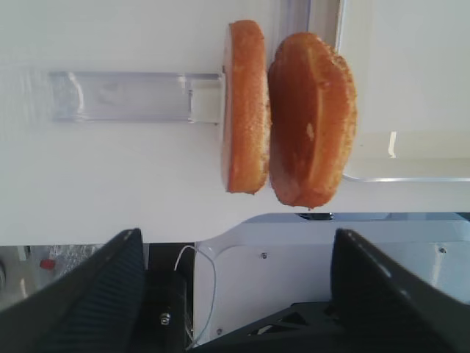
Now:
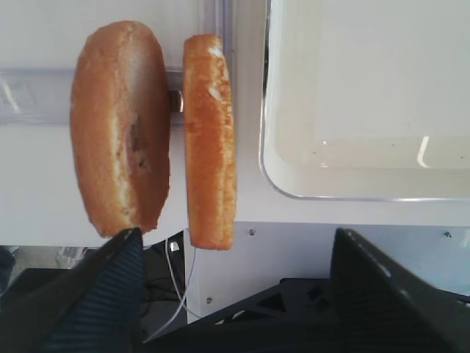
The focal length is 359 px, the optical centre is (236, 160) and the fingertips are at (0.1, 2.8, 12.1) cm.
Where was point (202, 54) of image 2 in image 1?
[313, 40]
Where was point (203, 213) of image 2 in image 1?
[328, 155]
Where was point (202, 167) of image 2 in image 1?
[331, 114]
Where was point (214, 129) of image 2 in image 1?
[340, 86]
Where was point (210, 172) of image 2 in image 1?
[338, 118]
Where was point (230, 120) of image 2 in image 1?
[351, 80]
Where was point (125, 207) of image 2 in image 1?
[264, 153]
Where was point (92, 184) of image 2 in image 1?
[246, 129]
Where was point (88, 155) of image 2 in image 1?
[246, 106]
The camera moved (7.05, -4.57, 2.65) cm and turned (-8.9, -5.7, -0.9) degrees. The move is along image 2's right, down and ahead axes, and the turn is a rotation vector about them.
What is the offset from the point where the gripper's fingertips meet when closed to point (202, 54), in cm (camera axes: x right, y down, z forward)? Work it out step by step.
Match in image 1: (313, 40)
Lens distortion: small
Without the rotation = (313, 40) rotated by (8.9, 5.7, 0.9) degrees = (361, -29)
Disparity in x = 361 - 202 = 159 px
Pixels from centre = 361 - 236 = 125 px
Depth = (focal length × move right - pixels from centre × move ahead) / disparity = (359 × 7.05 - 125 × 2.65) / 159 = (2530.95 - 331.25) / 159 = 2199.7 / 159 = 13.8 cm
Right of the camera = (x - centre x) × depth / focal length = (202 - 236) × 13.8 / 359 = -1.3 cm
Down from the camera = (y - centre y) × depth / focal length = (54 - 160) × 13.8 / 359 = -4.1 cm
From the fingertips = (right, down, depth) - fingertips = (-1.3, -4.1, 13.8) - (0.1, 2.8, 12.1) = (-1.4, -6.9, 1.7) cm
Would closing now pinch that exact spot? no
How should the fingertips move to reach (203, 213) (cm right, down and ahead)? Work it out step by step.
Match in image 1: (328, 155)
Lens distortion: small
Without the rotation = (328, 155) rotated by (8.9, 5.7, 0.9) degrees = (369, 99)
Disparity in x = 369 - 203 = 166 px
Pixels from centre = 369 - 236 = 133 px
Depth = (focal length × move right - pixels from centre × move ahead) / disparity = (359 × 7.05 - 133 × 2.65) / 166 = (2530.95 - 352.45) / 166 = 2178.5 / 166 = 13.1 cm
Right of the camera = (x - centre x) × depth / focal length = (203 - 236) × 13.1 / 359 = -1.2 cm
Down from the camera = (y - centre y) × depth / focal length = (213 - 160) × 13.1 / 359 = 1.9 cm
From the fingertips = (right, down, depth) - fingertips = (-1.2, 1.9, 13.1) - (0.1, 2.8, 12.1) = (-1.3, -0.9, 1.0) cm
Would closing now pinch that exact spot? maybe
